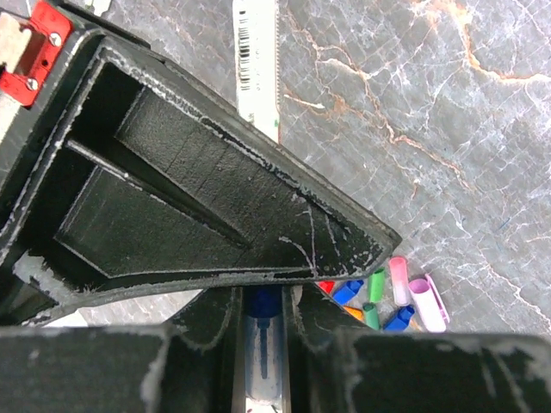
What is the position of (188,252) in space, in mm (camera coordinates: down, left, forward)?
(12, 23, 97)

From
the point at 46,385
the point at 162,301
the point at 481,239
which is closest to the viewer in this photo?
the point at 46,385

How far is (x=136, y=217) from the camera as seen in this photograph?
0.095m

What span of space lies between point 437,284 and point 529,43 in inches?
6.88

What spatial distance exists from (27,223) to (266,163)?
0.058 m

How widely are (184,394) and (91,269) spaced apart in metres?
0.078

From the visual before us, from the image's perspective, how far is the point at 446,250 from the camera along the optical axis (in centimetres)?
27.9

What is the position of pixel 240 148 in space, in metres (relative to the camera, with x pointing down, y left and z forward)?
(-0.013, 0.008, 0.085)

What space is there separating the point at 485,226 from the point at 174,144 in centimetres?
24.1

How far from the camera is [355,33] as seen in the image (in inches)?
9.82

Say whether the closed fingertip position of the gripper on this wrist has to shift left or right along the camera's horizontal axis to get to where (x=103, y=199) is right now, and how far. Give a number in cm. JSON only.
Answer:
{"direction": "left", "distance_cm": 4.0}

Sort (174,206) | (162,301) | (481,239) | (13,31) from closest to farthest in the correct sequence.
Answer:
(13,31)
(174,206)
(481,239)
(162,301)

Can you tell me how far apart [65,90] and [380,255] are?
0.265 feet

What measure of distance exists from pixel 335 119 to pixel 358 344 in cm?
26.0

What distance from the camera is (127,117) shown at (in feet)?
0.294

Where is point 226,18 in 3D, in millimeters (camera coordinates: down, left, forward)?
(-146, 38, 288)

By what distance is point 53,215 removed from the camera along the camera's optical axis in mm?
92

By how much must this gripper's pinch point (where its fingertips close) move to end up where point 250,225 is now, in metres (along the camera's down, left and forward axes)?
(-0.014, 0.002, -0.054)

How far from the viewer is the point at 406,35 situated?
0.774 ft

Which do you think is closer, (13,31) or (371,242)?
(13,31)

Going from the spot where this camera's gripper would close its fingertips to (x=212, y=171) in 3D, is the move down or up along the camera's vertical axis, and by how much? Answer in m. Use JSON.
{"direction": "up", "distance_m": 0.028}

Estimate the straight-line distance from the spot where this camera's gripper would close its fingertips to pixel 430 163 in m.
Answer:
0.165

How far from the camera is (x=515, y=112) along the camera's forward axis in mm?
225

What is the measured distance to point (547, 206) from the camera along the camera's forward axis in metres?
0.237

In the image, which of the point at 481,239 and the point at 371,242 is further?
the point at 481,239

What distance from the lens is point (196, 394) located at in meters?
0.037
